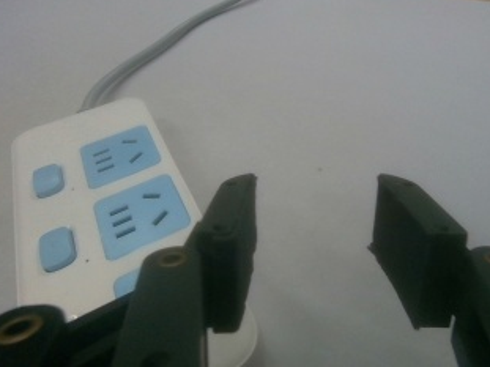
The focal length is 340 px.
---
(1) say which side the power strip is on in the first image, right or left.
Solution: left
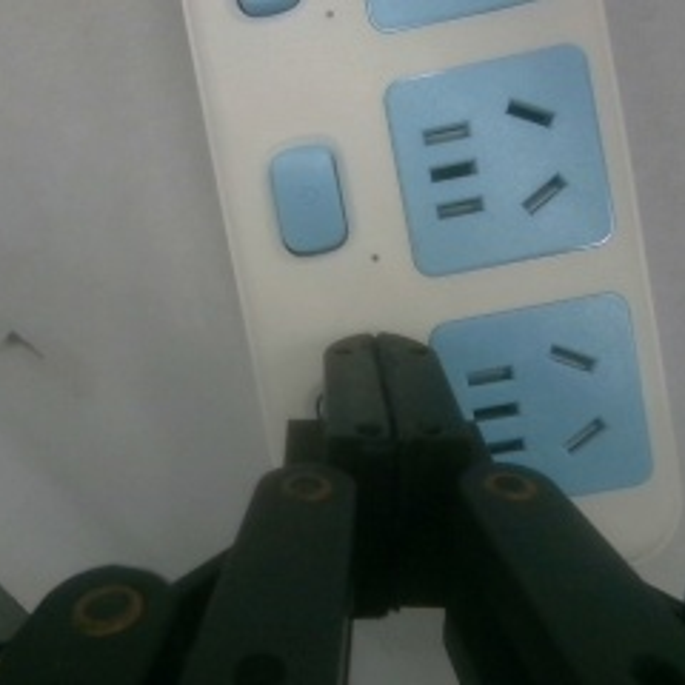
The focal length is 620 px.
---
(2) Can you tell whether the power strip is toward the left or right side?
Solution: right
